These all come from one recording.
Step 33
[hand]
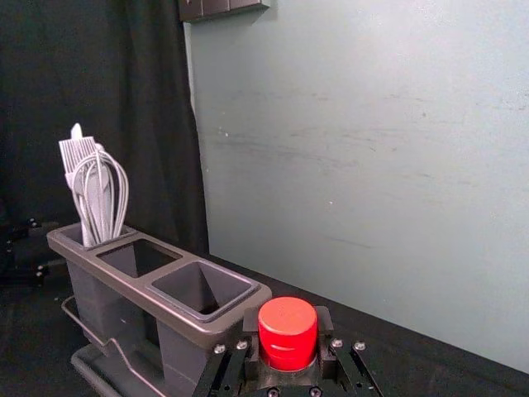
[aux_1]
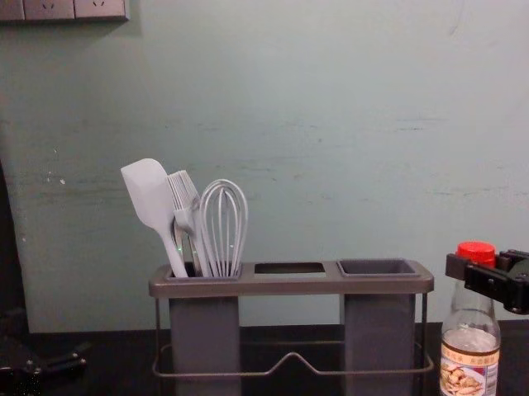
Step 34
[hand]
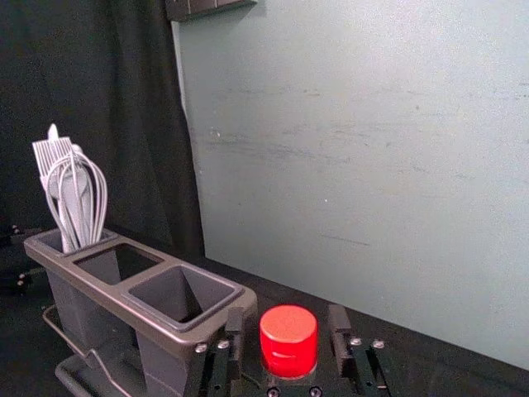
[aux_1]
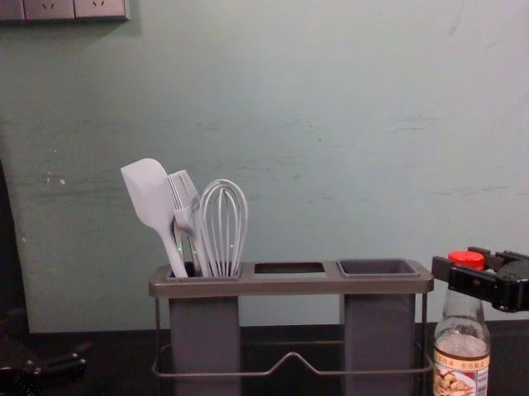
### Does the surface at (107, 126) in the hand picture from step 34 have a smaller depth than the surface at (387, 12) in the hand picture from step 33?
no

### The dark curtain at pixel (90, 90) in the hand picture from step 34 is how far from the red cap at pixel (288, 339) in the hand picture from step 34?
84.7 cm

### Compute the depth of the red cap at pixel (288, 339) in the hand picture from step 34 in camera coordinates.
15.4 cm

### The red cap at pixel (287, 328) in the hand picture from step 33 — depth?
13.7 cm

